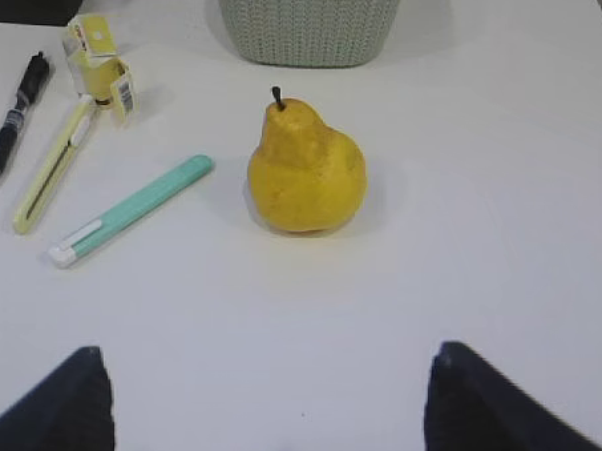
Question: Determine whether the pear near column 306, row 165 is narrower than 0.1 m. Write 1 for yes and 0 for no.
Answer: 1

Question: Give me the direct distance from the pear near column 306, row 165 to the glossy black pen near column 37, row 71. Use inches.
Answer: Best guess: 10.2 in.

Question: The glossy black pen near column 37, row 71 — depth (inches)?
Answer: Somewhere near 20.2 in.

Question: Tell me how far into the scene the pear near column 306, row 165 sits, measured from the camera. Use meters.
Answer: Looks like 0.377 m.

